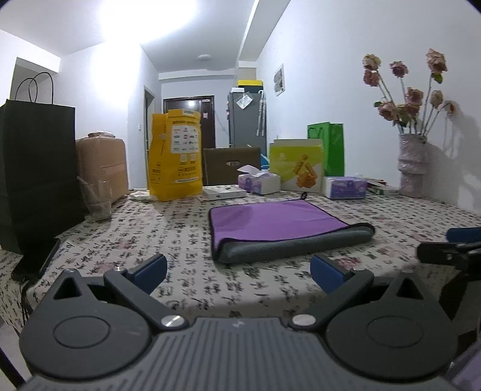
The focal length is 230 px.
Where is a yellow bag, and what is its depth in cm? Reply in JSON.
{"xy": [174, 152], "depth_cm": 70.0}
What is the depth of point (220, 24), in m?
2.46
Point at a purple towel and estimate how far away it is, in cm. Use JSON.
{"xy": [281, 220], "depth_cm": 49.3}
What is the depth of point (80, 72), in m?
2.29
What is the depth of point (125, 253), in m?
0.34
